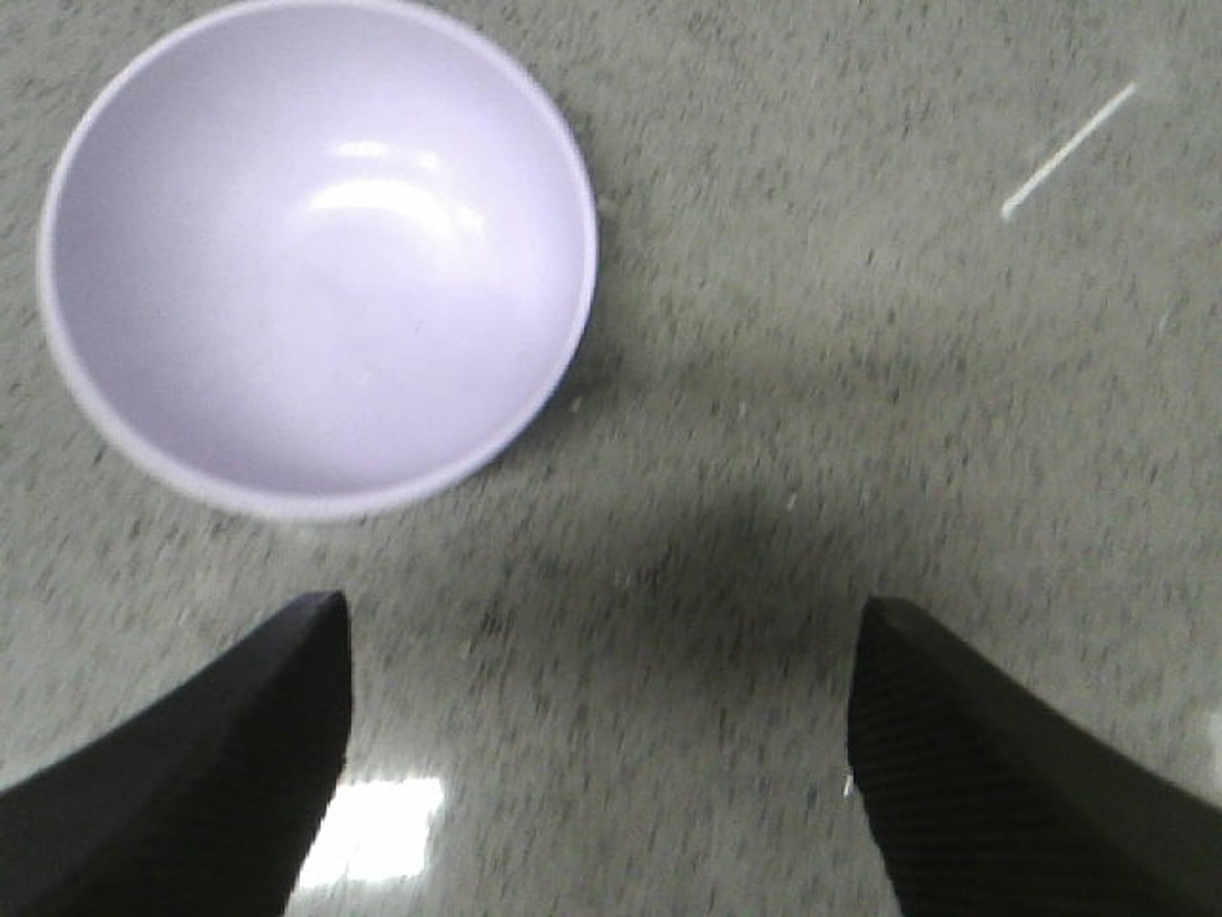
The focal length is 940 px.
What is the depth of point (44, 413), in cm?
27.7
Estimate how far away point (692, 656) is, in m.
0.281
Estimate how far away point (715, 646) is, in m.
0.282
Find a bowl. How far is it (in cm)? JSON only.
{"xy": [319, 234], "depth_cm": 28.5}
